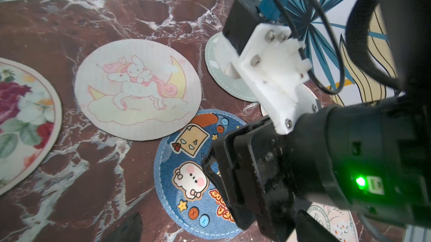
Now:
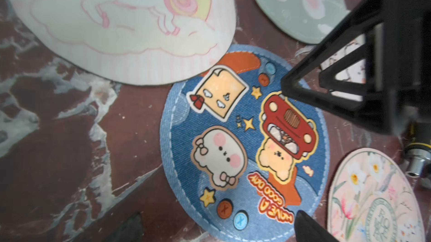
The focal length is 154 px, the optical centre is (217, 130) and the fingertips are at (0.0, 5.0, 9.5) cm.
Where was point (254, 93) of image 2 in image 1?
[213, 138]
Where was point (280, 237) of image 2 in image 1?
[232, 232]
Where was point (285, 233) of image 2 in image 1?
[236, 229]
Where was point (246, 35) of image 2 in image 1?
[208, 103]
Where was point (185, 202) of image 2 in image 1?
[168, 209]
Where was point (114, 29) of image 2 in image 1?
[129, 111]
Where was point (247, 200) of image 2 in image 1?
[208, 207]
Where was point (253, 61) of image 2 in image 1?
[213, 118]
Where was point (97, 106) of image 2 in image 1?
[118, 154]
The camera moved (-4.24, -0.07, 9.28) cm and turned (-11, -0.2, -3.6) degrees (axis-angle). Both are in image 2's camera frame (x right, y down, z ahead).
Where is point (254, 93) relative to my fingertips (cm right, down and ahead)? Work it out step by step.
Match in image 1: (213, 138)
Lens distortion: small
Without the rotation = (213, 138) rotated by (11, 0.2, 3.6) degrees = (214, 108)
Disparity in x = 214 - 254 = -40 px
Pixels from centre = 214 - 217 = -3 px
Depth = (focal length * move right - pixels from centre * move ahead) / disparity = (154 * (-4.24) - (-3) * 9.28) / (-40) = (-652.96 - (-27.84)) / (-40) = -625.12 / (-40) = 15.6 cm
Right of the camera: about 3.7 cm
Down from the camera: about -3.5 cm
Offset = (right, down, depth) - fingertips = (3.7, -3.5, 15.6) - (0.0, 5.0, 9.5) = (3.7, -8.5, 6.1) cm
Between the fingers? no
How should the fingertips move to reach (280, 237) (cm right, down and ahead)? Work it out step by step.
Match in image 1: (232, 232)
Lens distortion: small
Without the rotation = (232, 232) rotated by (11, 0.2, 3.6) degrees = (226, 195)
Disparity in x = 226 - 280 = -54 px
Pixels from centre = 226 - 217 = 9 px
Depth = (focal length * move right - pixels from centre * move ahead) / disparity = (154 * (-4.24) - 9 * 9.28) / (-54) = (-652.96 - 83.52) / (-54) = -736.48 / (-54) = 13.6 cm
Right of the camera: about 5.5 cm
Down from the camera: about 8.9 cm
Offset = (right, down, depth) - fingertips = (5.5, 8.9, 13.6) - (0.0, 5.0, 9.5) = (5.5, 3.9, 4.1) cm
Between the fingers? no
